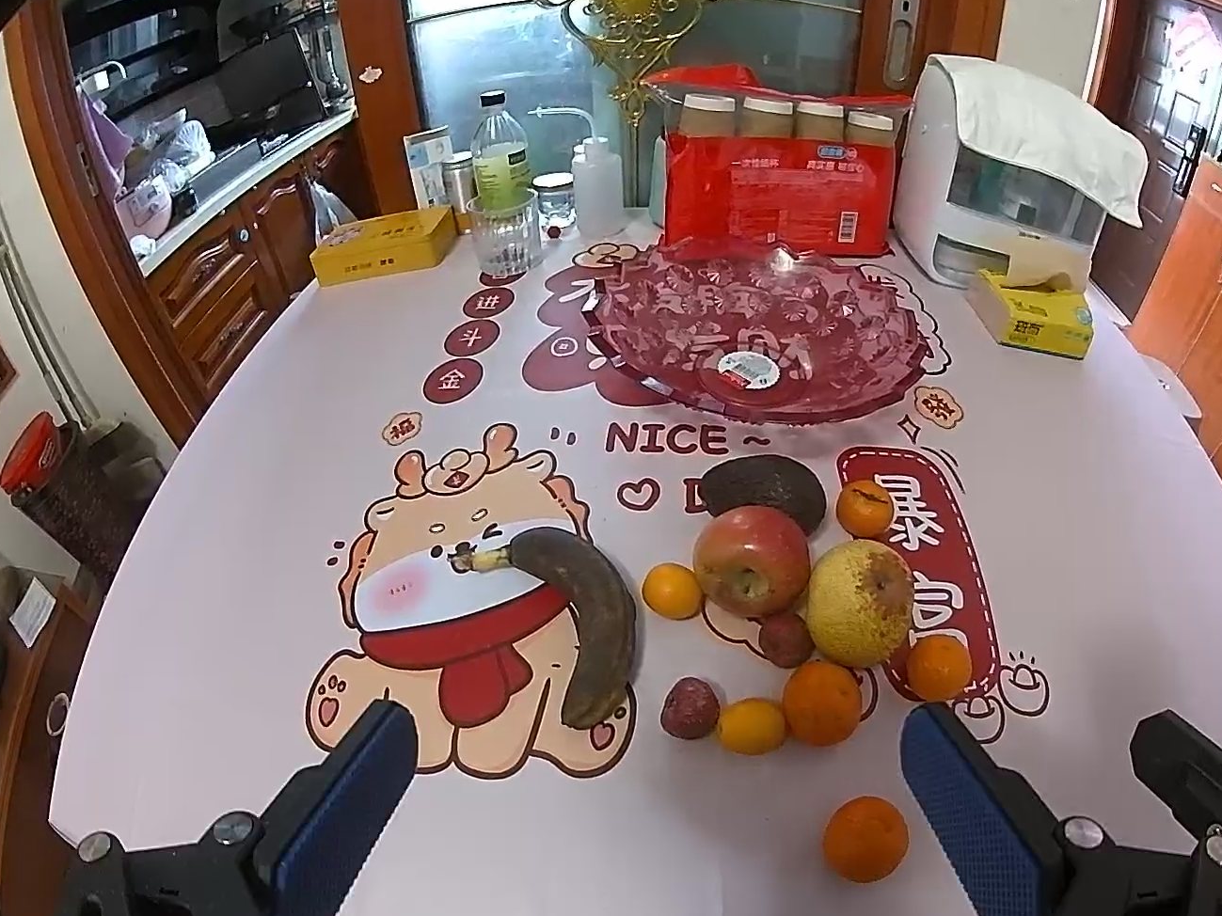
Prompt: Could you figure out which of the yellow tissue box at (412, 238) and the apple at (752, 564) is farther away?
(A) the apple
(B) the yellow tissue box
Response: (B)

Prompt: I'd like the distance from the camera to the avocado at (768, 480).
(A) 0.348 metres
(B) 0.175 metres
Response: (A)

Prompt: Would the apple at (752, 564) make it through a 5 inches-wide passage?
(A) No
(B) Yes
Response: (B)

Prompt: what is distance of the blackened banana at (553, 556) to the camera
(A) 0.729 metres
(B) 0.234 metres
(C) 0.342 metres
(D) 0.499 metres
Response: (C)

